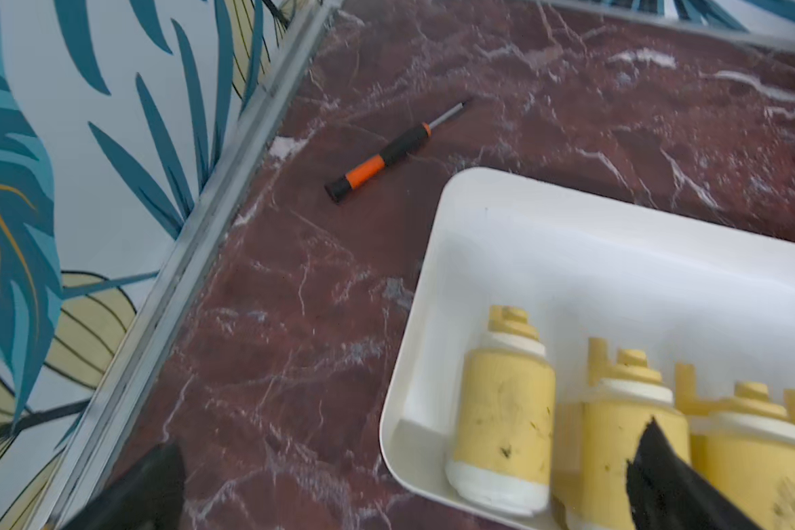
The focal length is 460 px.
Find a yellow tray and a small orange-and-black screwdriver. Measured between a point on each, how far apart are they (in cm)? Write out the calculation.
Yellow tray: pixel (413, 442), depth ≈ 28.1 cm
Small orange-and-black screwdriver: pixel (389, 155), depth ≈ 36.0 cm
Gap in the image plane ≈ 17.4 cm
Depth gap = 36.0 − 28.1 = 7.9 cm
Total distance = √(gap in the image plane² + depth gap²) = √(17.4² + 7.9²) = 19.1 cm
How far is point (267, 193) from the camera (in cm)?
36.2
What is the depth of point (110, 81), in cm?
29.9
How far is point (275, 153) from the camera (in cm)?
37.8
